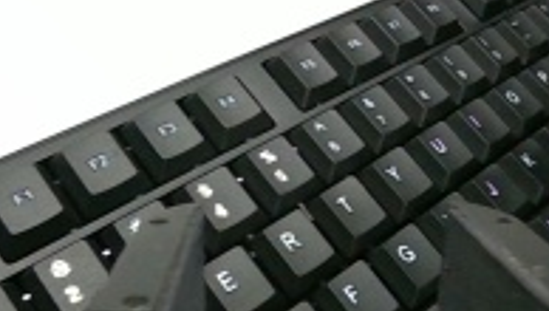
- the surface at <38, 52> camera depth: 18 cm
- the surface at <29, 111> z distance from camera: 17 cm
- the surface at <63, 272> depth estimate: 13 cm
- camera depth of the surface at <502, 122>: 19 cm
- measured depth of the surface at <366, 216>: 15 cm
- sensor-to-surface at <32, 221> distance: 13 cm
